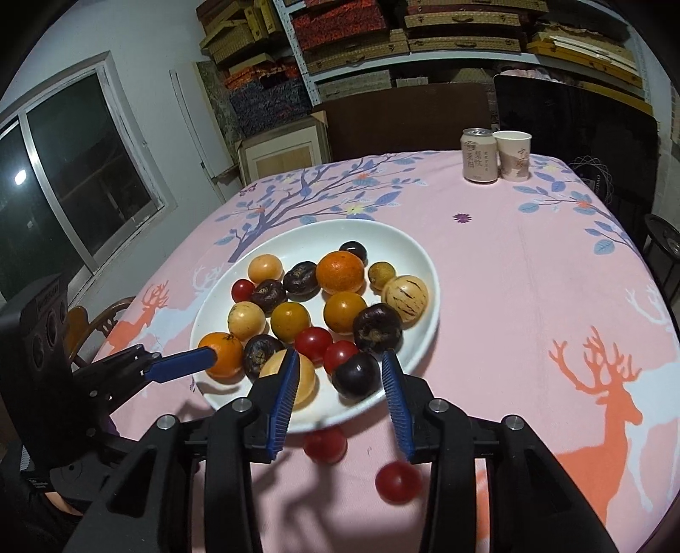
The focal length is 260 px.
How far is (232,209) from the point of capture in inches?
23.06

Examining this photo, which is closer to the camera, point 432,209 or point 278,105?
point 432,209

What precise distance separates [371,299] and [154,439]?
0.221m

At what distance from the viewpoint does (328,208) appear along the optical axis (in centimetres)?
44.1

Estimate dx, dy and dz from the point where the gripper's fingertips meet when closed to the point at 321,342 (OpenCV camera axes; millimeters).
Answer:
(-17, 6, 79)

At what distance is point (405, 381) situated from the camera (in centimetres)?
9.4

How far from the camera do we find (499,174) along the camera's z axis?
1.287ft

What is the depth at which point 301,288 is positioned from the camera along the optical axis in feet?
0.882

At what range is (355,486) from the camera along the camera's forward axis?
14.4 cm

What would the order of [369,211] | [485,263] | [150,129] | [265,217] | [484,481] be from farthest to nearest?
1. [150,129]
2. [265,217]
3. [369,211]
4. [485,263]
5. [484,481]

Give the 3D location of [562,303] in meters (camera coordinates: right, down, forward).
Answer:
(0.214, 0.013, 0.186)

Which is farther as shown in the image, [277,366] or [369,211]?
[369,211]

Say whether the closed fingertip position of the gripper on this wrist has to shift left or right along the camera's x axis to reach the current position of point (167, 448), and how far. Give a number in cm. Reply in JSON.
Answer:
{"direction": "left", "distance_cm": 5.1}

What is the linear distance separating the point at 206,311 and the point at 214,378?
91mm

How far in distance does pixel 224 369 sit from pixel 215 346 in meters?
0.021

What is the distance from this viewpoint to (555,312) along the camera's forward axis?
0.183m

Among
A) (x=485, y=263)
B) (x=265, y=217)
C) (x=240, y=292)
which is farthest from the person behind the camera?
(x=265, y=217)

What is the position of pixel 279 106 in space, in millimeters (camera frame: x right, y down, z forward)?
(-373, -1106, 1269)

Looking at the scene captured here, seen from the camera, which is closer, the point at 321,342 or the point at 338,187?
the point at 321,342

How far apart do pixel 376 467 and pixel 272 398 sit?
119mm

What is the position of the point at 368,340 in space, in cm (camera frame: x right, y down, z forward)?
(2.0, 3.8, 19.2)

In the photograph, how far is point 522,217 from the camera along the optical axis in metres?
0.290

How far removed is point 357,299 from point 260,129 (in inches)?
66.24

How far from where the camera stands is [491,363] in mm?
179

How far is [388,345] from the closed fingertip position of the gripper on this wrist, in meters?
0.073

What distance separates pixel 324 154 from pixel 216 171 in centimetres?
71.5

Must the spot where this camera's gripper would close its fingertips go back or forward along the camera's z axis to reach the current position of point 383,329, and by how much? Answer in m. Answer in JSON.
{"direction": "forward", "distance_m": 0.061}
